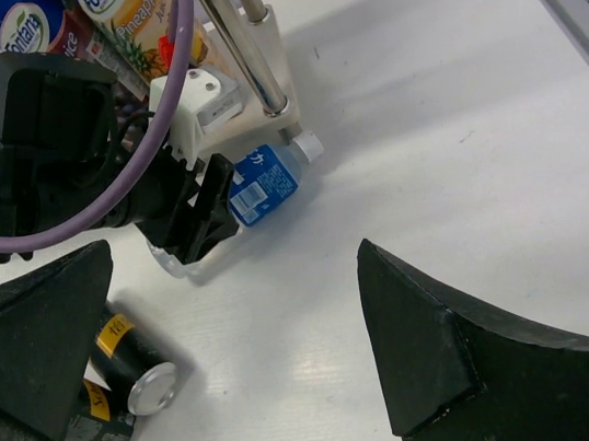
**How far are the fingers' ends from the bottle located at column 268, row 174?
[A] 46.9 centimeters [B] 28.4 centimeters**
[B] 28.4 centimeters

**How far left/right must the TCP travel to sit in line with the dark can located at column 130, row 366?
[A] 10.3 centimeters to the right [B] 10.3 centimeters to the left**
[B] 10.3 centimeters to the left

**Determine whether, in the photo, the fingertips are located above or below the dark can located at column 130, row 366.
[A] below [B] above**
[B] above

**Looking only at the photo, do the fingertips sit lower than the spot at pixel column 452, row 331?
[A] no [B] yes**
[A] no

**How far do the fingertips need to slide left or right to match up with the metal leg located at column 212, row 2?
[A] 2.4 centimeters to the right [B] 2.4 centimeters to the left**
[B] 2.4 centimeters to the left

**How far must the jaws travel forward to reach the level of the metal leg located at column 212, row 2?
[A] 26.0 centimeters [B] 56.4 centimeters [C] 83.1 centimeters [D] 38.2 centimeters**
[A] 26.0 centimeters

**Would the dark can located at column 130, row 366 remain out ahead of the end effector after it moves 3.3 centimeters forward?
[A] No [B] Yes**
[B] Yes

